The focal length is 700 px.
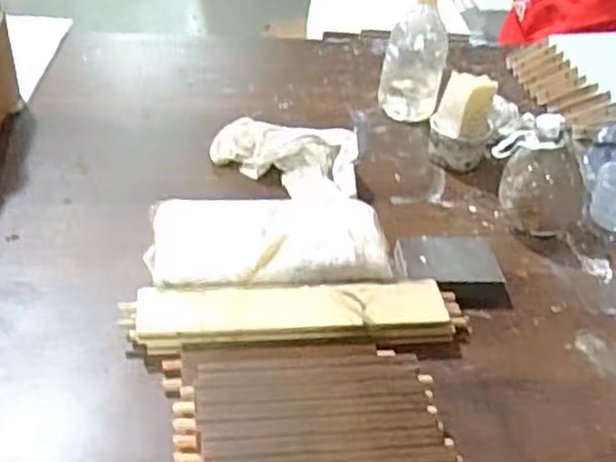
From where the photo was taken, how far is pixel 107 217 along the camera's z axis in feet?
2.476

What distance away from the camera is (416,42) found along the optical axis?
0.896 m

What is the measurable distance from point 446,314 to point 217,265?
0.717 feet

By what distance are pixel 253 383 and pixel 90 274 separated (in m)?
0.249

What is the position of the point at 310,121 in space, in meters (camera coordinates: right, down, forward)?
(0.003, -0.146, 0.938)

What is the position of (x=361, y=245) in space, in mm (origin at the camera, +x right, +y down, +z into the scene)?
(52, 14, 677)

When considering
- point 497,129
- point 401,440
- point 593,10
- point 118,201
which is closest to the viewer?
point 401,440

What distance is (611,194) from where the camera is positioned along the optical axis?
813 millimetres

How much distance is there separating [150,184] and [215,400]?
36.7cm

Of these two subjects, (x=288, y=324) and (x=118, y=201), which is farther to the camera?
(x=118, y=201)

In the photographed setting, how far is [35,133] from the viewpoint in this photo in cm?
85.5

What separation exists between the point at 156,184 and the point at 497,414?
446mm

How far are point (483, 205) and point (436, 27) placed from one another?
9.44 inches

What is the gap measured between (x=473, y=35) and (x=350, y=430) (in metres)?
1.799

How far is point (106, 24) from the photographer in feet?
8.835

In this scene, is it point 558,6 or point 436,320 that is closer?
point 436,320

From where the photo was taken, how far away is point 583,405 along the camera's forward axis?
62.3 centimetres

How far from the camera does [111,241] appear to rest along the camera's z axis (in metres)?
0.726

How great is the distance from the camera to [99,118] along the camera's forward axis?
35.36 inches

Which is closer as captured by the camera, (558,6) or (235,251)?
(235,251)

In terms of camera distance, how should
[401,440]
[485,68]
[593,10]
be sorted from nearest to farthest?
1. [401,440]
2. [485,68]
3. [593,10]

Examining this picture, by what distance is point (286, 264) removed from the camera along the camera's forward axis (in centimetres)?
65.4

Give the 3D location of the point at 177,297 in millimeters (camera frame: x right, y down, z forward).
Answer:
(-120, 61, 638)
